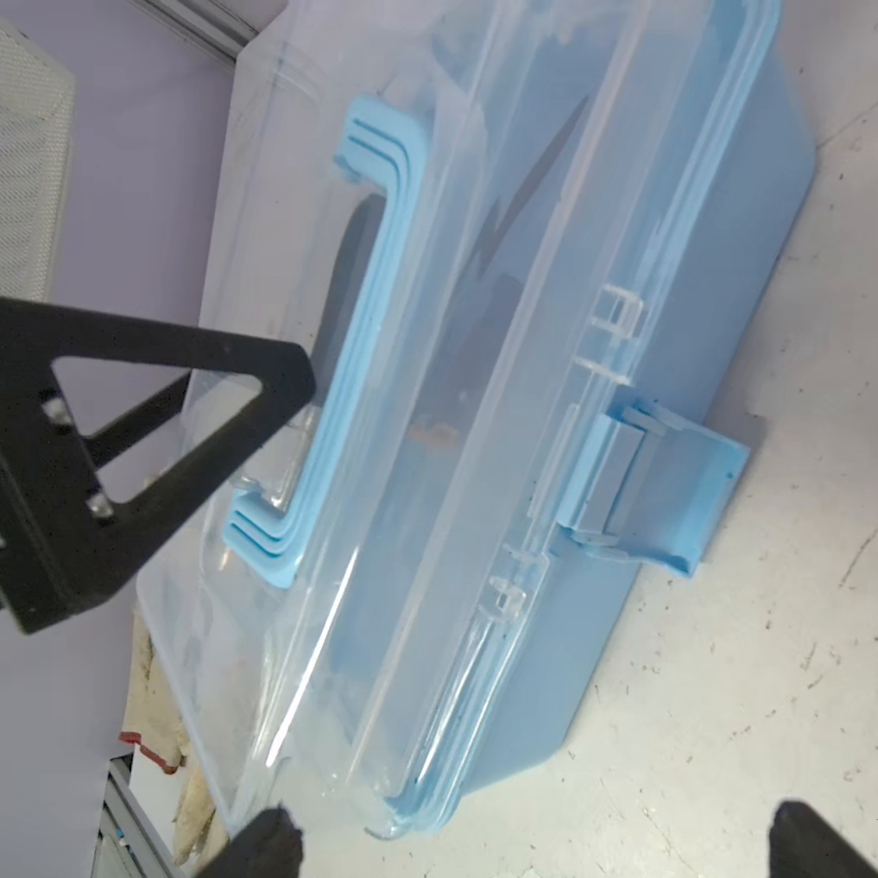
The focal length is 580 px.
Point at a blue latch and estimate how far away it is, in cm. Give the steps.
Pixel: (653, 480)
Edge pixels: (616, 558), (680, 417)
Apparent size = √((680 − 616)² + (558 − 417)²) = 155 px
Actual size ≈ 4.5 cm
Distance from the camera = focal length × actual size ÷ apparent size = 580 × 4.5 ÷ 155 = 16.8 cm
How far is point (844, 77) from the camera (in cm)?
20.4
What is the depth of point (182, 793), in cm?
47.4
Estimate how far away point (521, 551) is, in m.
0.162
